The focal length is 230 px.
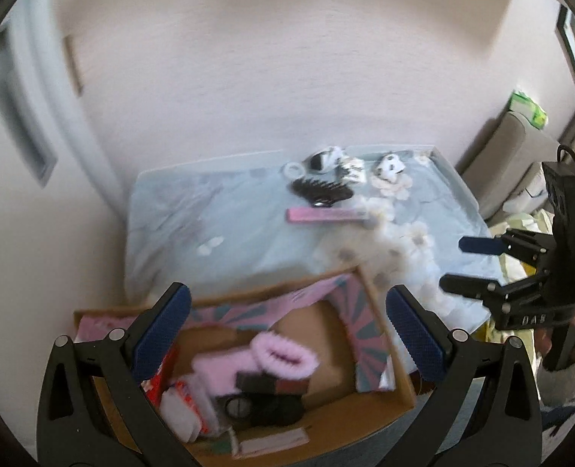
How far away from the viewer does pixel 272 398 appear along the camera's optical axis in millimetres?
222

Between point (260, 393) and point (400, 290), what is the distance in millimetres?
221

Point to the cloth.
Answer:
(250, 230)

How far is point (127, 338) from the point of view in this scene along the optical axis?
0.205 feet

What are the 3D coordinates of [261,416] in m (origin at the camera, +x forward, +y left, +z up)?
(0.212, 0.031, -0.217)

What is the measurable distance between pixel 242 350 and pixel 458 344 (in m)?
0.239

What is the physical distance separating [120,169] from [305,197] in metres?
0.327

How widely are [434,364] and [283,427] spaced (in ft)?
0.789

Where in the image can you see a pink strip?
(327,216)

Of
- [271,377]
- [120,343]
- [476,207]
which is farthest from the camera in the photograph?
[476,207]

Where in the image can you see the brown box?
[365,400]

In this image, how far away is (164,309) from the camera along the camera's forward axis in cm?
8.2

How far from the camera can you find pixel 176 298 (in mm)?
91

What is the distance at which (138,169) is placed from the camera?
32.5 centimetres

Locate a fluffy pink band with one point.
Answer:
[285,357]

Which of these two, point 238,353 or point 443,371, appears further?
point 238,353

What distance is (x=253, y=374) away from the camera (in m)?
0.229

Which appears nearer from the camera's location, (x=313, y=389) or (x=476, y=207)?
(x=313, y=389)

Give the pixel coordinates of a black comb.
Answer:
(321, 190)

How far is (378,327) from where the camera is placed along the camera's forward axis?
0.701 ft

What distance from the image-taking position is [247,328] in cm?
28.1

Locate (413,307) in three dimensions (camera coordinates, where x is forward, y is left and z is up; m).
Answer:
(0.082, -0.052, -0.030)
